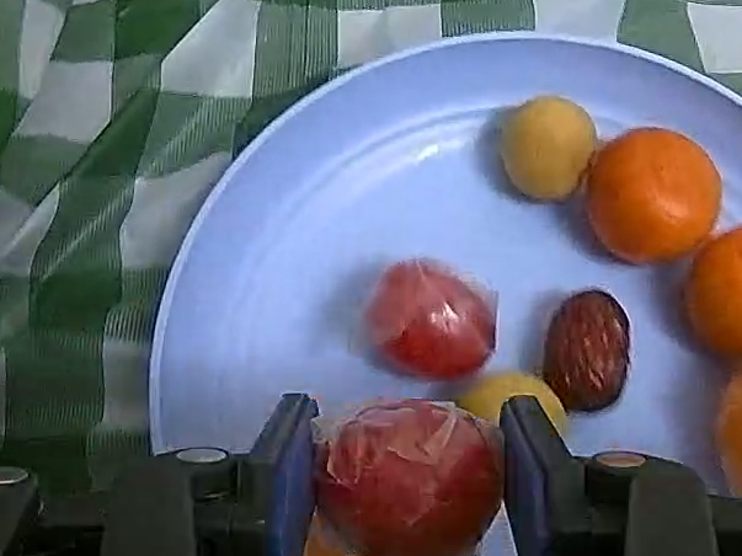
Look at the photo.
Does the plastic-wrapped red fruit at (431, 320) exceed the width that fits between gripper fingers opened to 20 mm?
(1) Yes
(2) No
1
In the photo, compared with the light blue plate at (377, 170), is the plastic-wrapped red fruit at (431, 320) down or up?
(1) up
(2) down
2
